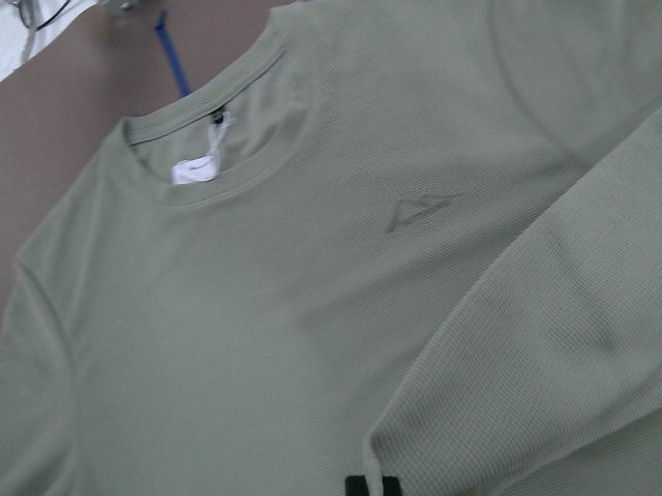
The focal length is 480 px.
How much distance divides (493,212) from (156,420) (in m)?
0.309

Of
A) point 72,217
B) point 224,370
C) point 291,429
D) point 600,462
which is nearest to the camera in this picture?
point 600,462

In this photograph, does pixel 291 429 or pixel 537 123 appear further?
pixel 291 429

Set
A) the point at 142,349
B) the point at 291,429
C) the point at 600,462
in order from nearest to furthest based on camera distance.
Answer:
the point at 600,462 < the point at 291,429 < the point at 142,349

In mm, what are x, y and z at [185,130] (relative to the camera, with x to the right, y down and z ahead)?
(-125, -99, 407)

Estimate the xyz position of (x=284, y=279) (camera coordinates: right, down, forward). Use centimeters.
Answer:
(-3.6, 2.5, 36.5)

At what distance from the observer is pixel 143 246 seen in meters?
0.411

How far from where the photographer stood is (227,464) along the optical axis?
367mm

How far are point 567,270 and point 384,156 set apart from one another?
0.158 m

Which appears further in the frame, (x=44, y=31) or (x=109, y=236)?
(x=44, y=31)

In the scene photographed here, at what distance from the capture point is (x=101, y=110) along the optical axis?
1.438ft

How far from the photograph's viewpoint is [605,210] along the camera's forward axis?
0.250 metres

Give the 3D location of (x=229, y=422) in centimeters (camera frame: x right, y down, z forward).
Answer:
(-8.0, 13.6, 37.0)

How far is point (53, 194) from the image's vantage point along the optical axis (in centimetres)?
45.0

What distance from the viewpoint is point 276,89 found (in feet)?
1.252

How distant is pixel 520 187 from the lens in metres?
0.313

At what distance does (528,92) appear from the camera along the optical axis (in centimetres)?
31.8

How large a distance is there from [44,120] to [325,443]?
1.303 feet

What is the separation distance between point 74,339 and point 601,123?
0.451 metres

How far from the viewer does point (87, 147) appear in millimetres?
441

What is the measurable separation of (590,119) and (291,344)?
25.6 centimetres

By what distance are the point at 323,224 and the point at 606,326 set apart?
0.198 m

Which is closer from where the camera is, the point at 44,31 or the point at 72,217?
the point at 72,217
